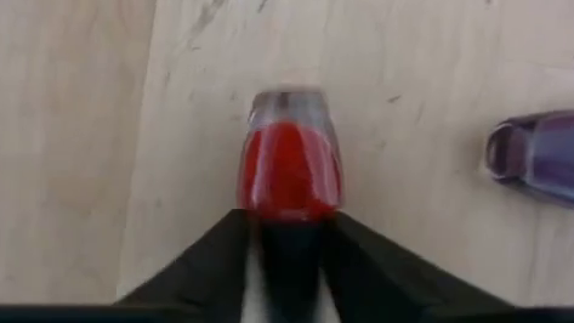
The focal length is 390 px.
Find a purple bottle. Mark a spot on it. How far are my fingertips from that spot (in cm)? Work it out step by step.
Where the fingertips would meet: at (283, 222), depth ≈ 10.9 cm
Purple bottle: at (556, 151), depth ≈ 7.8 cm
Forward = object depth - fingertip depth = 7.8 - 10.9 = -3.1 cm
Right of the fingertips ≈ 5.2 cm
Down from the fingertips ≈ -1.9 cm
Straight-line distance = √(forward² + right² + down²) = √((-3.1)² + 5.2² + (-1.9)²) = 6.3 cm
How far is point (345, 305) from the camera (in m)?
0.086
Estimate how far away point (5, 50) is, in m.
0.078
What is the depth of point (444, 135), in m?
0.079
